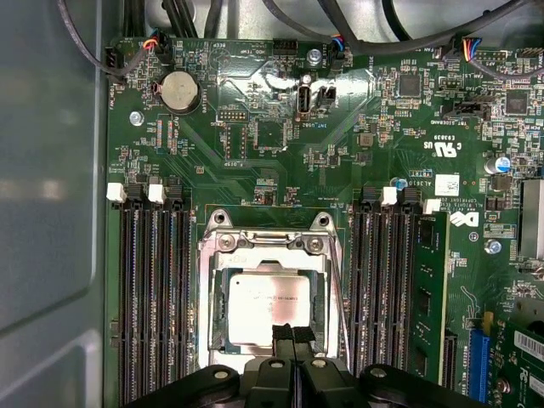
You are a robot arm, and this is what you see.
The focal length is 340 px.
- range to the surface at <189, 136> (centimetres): 18.1
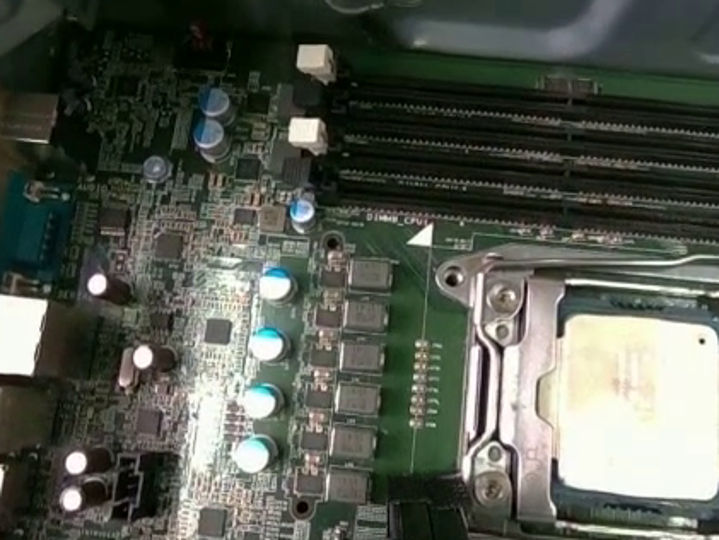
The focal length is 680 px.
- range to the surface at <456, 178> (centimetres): 17.9
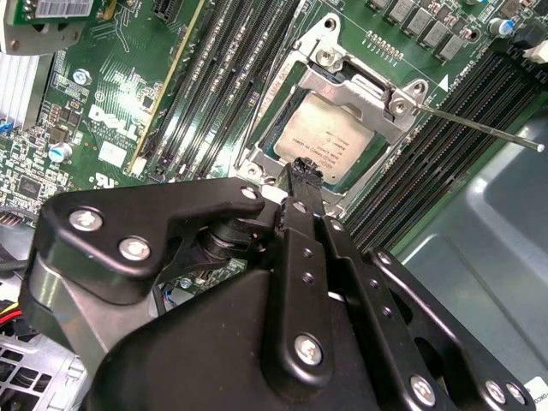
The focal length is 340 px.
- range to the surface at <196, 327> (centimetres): 6.3
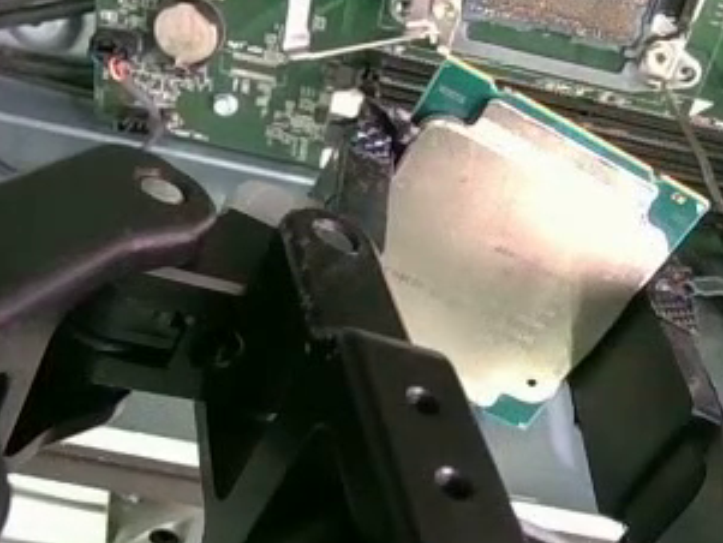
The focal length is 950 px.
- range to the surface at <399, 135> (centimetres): 13.8
